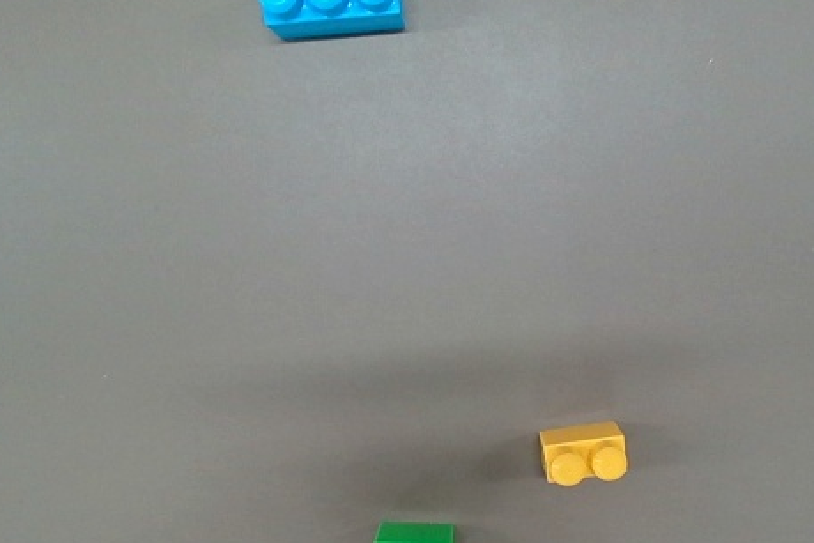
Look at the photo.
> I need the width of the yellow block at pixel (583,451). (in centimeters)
approximately 4.4 centimeters
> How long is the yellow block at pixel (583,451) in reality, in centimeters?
approximately 6.1 centimeters
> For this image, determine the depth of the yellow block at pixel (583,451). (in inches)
approximately 20.6 inches
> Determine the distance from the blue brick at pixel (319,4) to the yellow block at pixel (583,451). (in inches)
approximately 14.5 inches
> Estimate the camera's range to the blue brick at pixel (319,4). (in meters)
approximately 0.454 meters
